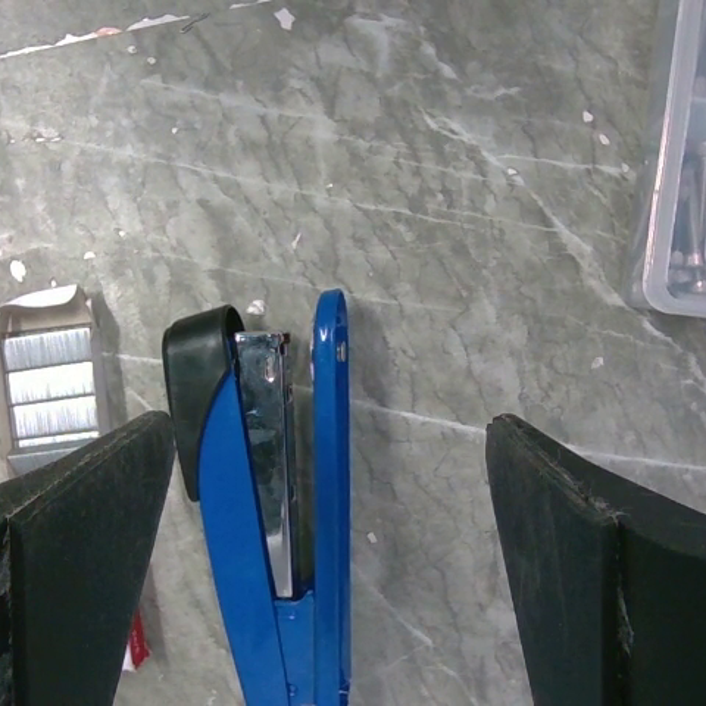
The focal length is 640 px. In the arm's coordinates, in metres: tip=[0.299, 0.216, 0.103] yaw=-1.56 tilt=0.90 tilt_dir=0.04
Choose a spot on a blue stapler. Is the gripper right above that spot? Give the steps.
Blue stapler: at (274, 506)
Going straight down, the gripper lands at: (342, 411)
Gap right in the image ≈ -0.023 m
Gap up in the image ≈ -0.034 m
Image right, in the arm's axes = (cos(yaw), sin(yaw)) = (cos(-1.56), sin(-1.56)) = (0.011, -1.000)
Image up, in the arm's axes = (-sin(yaw), cos(yaw)) = (1.000, 0.011)
Move = gap right * image right + gap up * image up = -0.023 * (0.011, -1.000) + (-0.034) * (1.000, 0.011) = (-0.034, 0.023) m
New position = tip + move = (0.299, 0.216) + (-0.034, 0.023) = (0.265, 0.239) m
Length of the move = sqrt((-0.034)^2 + 0.023^2) = 0.041 m
Lined up (within 0.02 m)? 0.041 >= 0.02, so no
